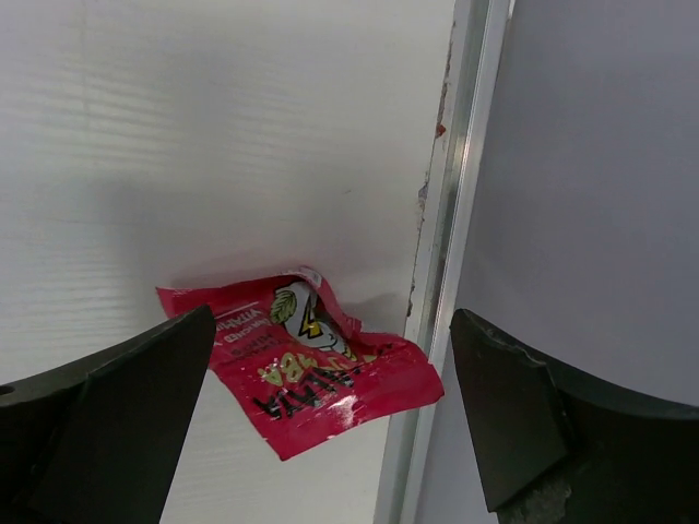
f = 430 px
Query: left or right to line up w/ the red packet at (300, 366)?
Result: The lateral correction needed for the red packet at (300, 366) is to the left.
